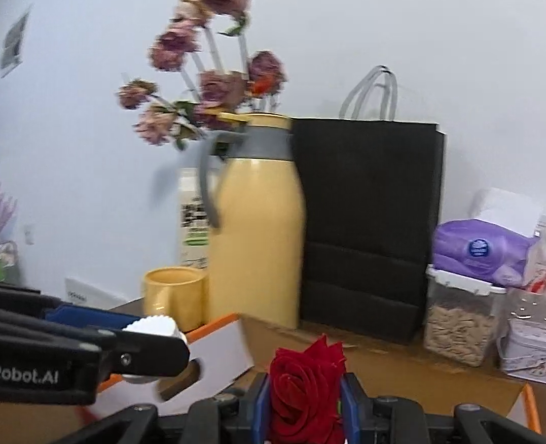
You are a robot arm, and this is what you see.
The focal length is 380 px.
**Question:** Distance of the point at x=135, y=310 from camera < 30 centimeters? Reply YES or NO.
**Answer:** NO.

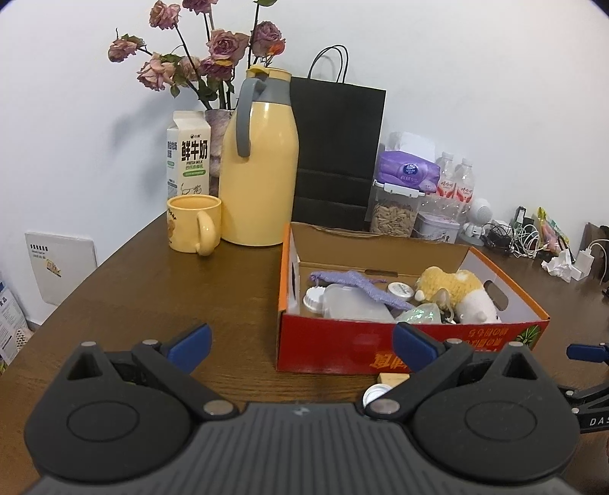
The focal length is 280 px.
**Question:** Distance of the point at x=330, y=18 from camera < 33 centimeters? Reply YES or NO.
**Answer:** NO.

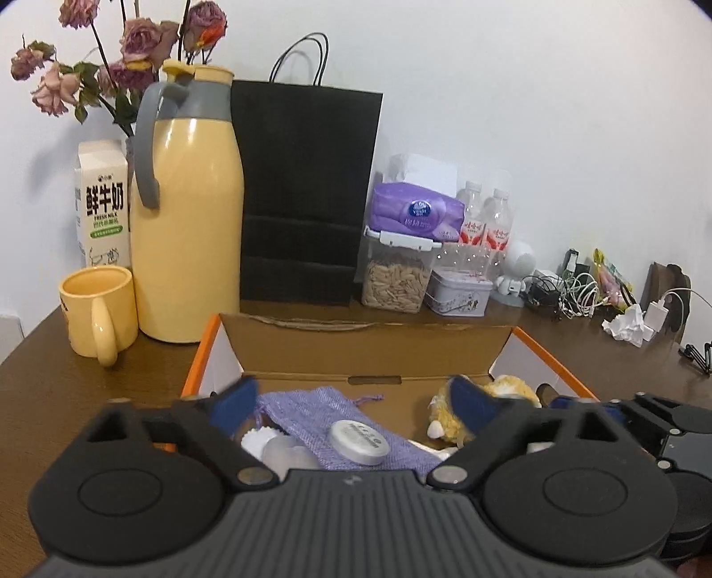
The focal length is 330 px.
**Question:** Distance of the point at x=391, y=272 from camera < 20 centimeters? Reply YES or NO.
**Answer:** NO.

